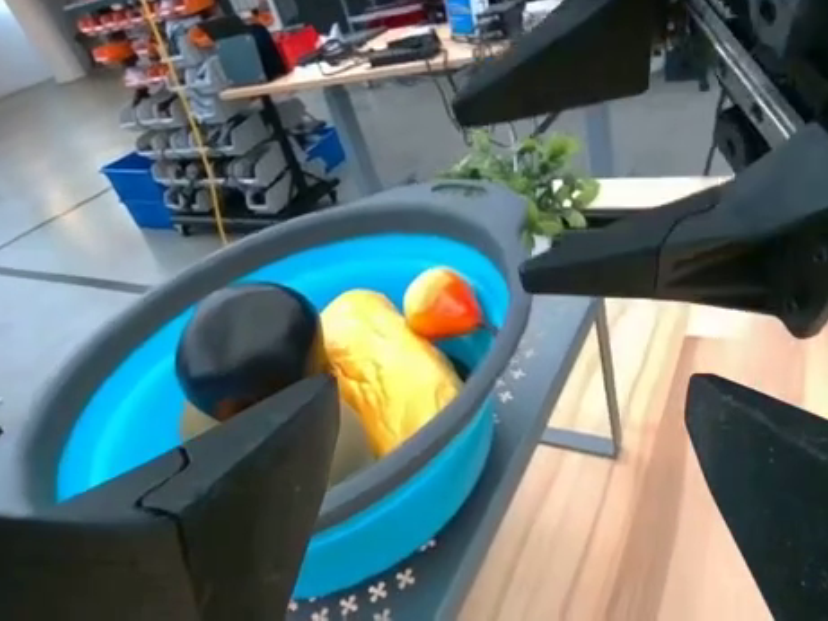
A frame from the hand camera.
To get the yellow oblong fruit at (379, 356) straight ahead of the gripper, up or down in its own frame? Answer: Down
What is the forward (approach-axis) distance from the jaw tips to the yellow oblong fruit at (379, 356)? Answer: 11.9 centimeters
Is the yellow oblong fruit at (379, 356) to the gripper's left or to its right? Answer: Left
